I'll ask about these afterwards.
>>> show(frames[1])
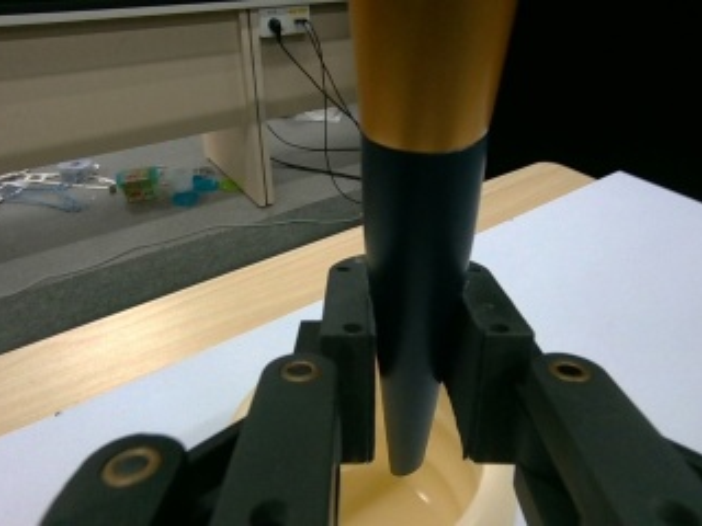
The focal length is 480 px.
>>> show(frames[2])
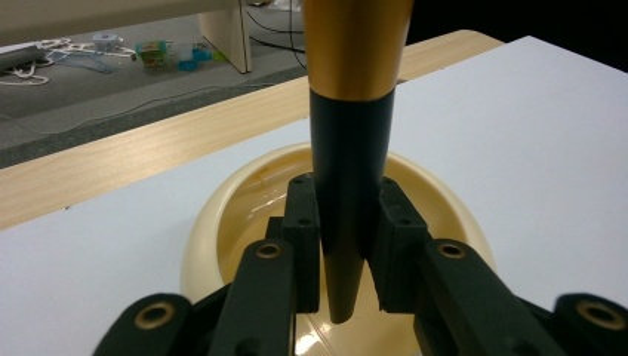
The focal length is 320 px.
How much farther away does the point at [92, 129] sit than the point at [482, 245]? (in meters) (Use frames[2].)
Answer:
1.2 m
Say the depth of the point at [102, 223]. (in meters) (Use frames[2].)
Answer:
0.2 m
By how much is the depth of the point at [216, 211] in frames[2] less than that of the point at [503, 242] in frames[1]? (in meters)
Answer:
0.3 m
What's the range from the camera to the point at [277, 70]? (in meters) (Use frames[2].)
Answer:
1.7 m
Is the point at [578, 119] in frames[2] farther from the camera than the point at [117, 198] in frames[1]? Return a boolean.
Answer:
False
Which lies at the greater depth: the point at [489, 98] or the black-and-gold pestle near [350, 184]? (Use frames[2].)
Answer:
The point at [489, 98]
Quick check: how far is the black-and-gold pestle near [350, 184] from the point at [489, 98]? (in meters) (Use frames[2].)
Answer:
0.3 m
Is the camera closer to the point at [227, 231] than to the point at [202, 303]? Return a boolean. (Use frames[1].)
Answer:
False
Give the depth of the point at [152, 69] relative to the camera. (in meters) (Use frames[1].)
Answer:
1.4 m
